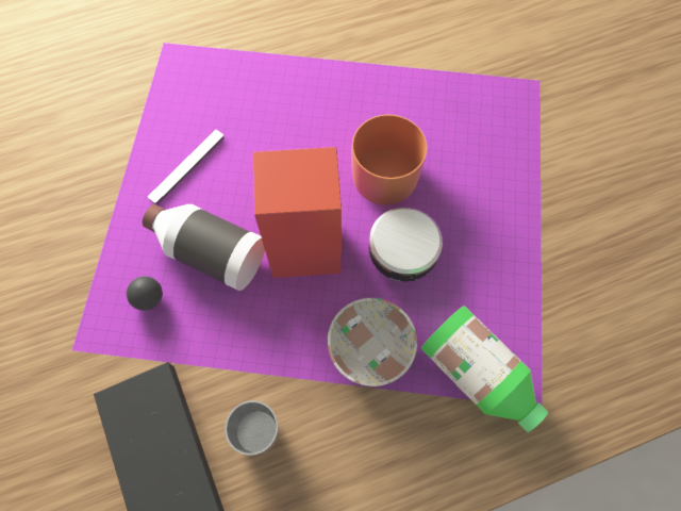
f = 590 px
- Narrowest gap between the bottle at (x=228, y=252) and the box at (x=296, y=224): 0.5 centimeters
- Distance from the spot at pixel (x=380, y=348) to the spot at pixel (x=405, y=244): 12.3 centimeters
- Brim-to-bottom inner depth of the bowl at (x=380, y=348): 2.7 centimeters
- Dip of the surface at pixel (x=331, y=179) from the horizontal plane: 0°
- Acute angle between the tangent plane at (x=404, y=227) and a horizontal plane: 0°
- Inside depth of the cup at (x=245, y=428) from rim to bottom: 4.5 centimeters
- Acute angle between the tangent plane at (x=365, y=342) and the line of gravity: 90°
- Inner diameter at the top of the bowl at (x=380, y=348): 9.2 centimeters
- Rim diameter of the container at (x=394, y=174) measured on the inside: 8.5 centimeters
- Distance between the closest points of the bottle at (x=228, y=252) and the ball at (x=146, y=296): 3.0 centimeters
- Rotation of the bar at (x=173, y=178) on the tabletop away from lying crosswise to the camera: 52°
